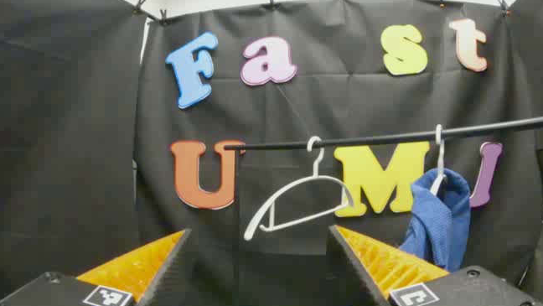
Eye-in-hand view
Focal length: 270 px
What distance separates point 281,36 from the camera? I need it in cm. Number only.
93.9
Find the distance between point 298,116 and point 320,297. I need it in cm. Number only.
78.0
Quick one: depth of point 298,116? I need it in cm. Number only.
91.7
What's farther from the viewpoint: point 415,229 or point 161,112?
point 161,112
